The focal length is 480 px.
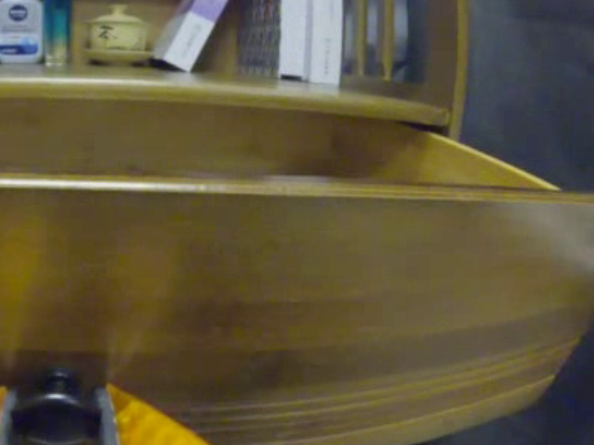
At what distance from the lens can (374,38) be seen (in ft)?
1.508

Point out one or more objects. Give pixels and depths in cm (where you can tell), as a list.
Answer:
- dark round knob (56, 405): 10.7 cm
- small white-and-blue bottle (18, 20): 45.0 cm
- countertop (377, 98)
- wooden drawer (77, 285): 11.3 cm
- small lidded ceramic pot (119, 33): 47.6 cm

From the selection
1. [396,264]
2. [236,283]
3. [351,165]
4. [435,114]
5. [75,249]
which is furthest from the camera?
[351,165]

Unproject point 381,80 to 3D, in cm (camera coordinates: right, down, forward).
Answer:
(8.9, -14.2, 42.7)

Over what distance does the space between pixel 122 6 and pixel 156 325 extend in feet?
1.679

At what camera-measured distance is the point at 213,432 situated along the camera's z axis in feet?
0.500

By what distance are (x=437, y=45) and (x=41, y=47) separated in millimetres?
446

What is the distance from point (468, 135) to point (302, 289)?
2.829 feet

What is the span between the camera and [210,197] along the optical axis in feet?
0.385

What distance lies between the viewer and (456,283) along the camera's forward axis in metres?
0.168

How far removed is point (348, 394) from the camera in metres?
0.169

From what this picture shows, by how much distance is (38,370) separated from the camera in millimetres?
118

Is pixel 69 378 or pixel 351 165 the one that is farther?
pixel 351 165

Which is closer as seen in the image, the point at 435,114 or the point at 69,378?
the point at 69,378

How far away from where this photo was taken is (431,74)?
35.6 cm

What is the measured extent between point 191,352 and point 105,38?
473 mm

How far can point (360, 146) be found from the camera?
16.43 inches

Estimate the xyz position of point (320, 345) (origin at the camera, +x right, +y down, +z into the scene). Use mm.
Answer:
(10, 44, 152)
